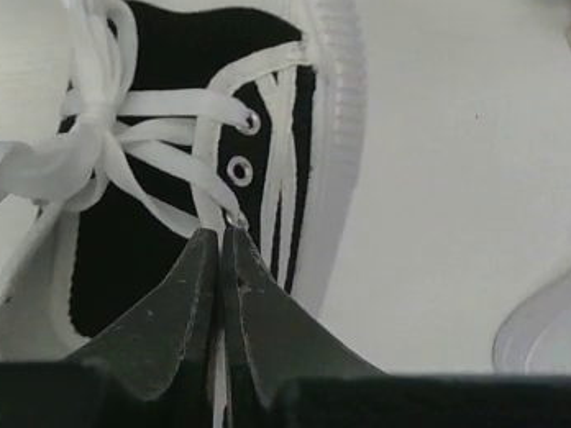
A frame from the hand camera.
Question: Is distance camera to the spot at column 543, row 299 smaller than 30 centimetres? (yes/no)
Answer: no

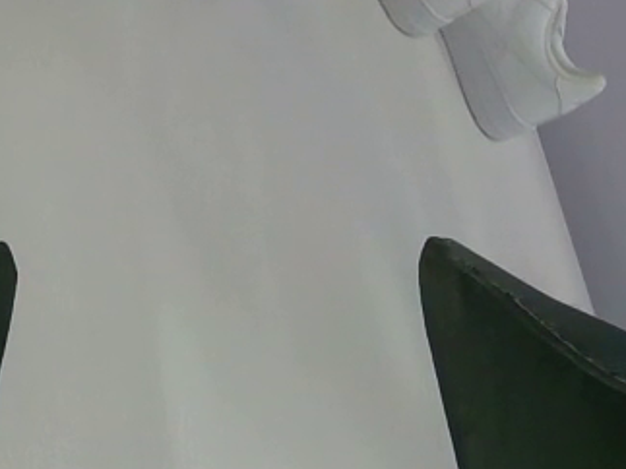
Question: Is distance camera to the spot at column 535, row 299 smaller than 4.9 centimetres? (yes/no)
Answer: no

